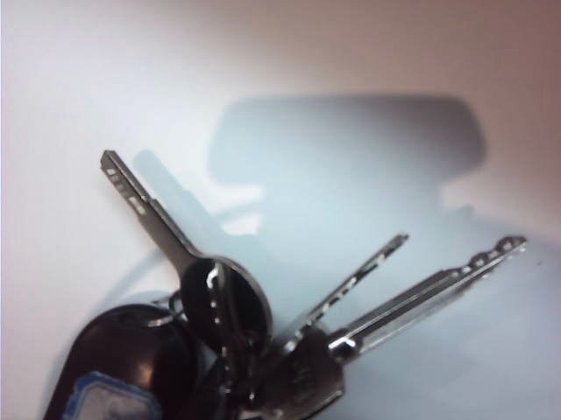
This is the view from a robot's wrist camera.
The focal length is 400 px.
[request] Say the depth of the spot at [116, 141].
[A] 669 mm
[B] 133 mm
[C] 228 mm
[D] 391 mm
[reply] B
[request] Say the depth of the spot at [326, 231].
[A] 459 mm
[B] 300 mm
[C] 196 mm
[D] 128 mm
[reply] D
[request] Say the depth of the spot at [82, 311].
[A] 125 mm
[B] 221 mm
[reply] A
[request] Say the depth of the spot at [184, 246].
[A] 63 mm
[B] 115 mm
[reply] B
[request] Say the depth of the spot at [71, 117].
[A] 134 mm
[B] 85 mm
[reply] A
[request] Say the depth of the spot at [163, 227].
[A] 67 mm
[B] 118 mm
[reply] B
